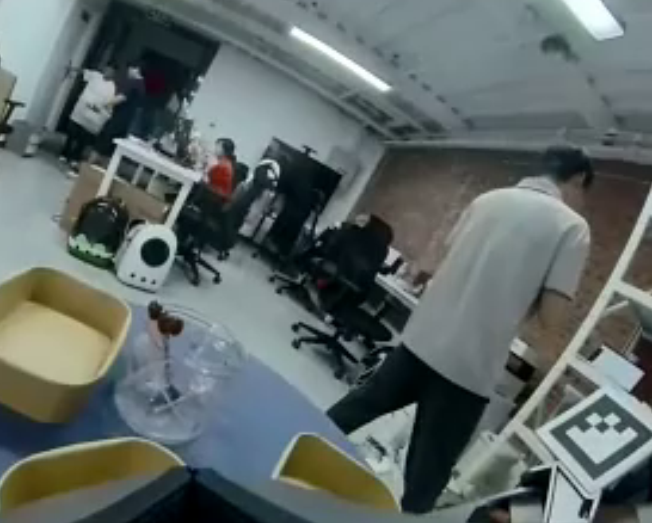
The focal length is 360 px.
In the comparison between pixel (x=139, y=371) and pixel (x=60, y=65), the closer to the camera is pixel (x=139, y=371).
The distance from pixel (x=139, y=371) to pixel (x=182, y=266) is 9 ft.
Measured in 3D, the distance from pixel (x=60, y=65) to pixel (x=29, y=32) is 3 ft.
